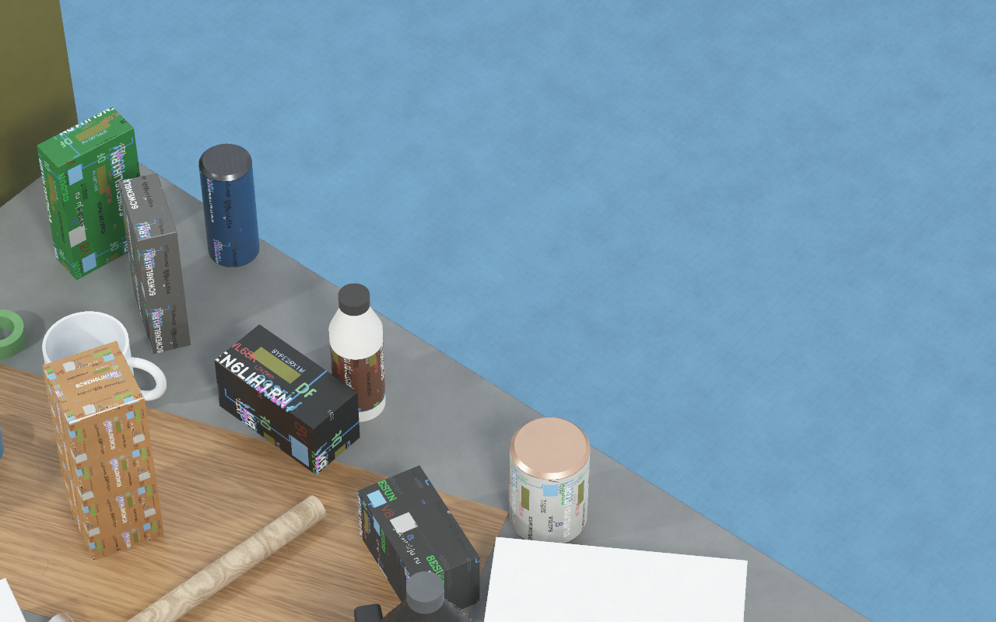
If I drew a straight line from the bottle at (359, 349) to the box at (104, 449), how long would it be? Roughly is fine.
approx. 0.3m
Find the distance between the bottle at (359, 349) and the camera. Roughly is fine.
approx. 2.6m
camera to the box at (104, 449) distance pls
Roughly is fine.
approx. 2.5m
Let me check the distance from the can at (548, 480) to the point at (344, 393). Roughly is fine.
approx. 0.2m
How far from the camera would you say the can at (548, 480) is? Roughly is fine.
approx. 2.5m
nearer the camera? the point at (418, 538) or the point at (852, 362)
the point at (418, 538)
